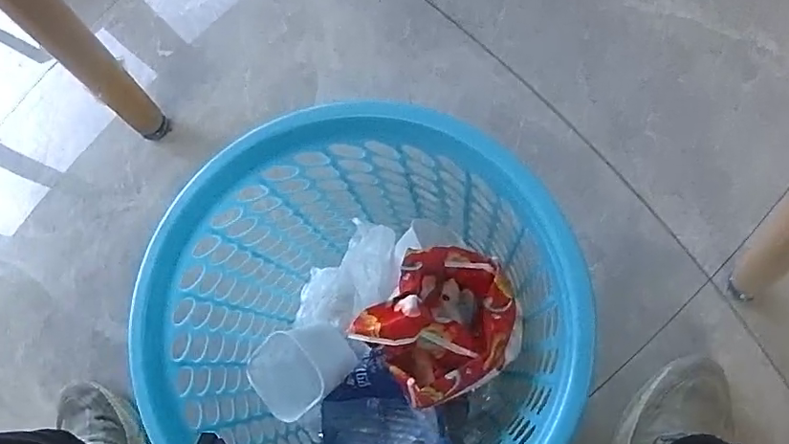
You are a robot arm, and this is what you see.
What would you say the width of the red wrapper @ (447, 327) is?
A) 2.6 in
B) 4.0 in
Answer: B
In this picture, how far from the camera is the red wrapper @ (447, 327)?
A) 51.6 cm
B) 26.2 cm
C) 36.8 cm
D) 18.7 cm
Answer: C
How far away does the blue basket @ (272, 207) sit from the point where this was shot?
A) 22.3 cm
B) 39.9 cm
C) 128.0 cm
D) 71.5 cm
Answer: B
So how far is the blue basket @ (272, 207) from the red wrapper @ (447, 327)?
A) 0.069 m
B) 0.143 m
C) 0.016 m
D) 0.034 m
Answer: B
